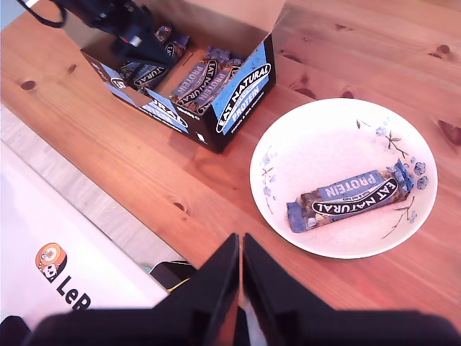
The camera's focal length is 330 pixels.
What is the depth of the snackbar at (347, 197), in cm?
34.0
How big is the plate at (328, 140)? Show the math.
Physical size ≈ 19.1 cm
Edge pixels: (250, 178), (436, 178)
Apparent size = 436 - 250 = 186 px
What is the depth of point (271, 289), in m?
0.09
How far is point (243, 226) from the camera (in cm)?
38.5
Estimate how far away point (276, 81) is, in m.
0.47
